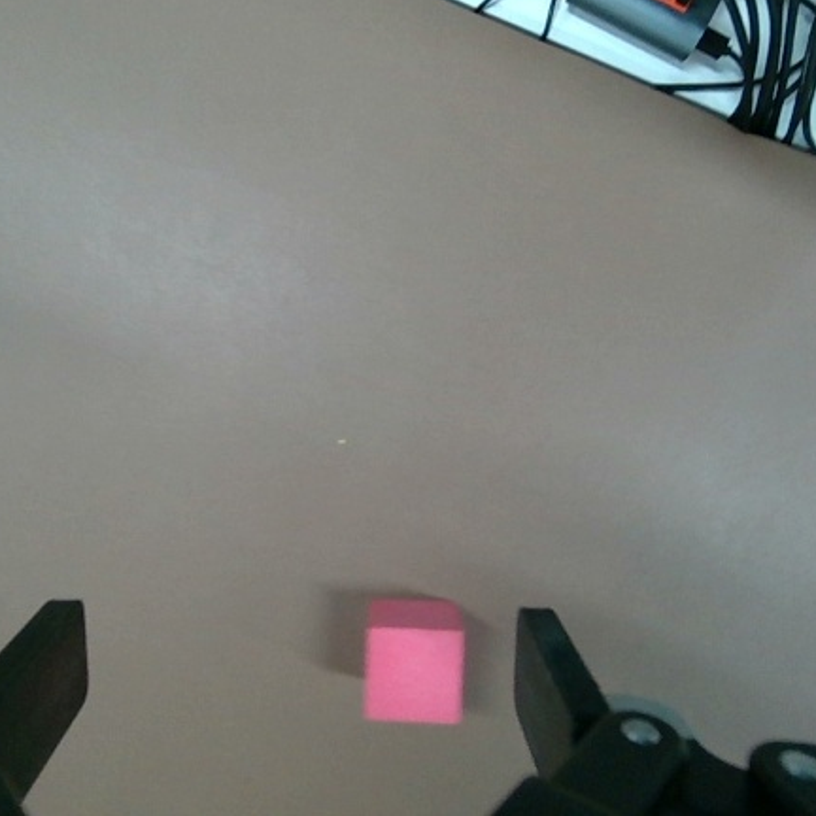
**Question:** What's the range from the camera to the pink cube? A rough figure will do. Use a full sentence.
**Answer:** The pink cube appears at a camera distance of 0.46 metres.

**Question:** Before the grasp: does the pink cube fit within a 0.03 metres grip aperture?
**Answer:** no

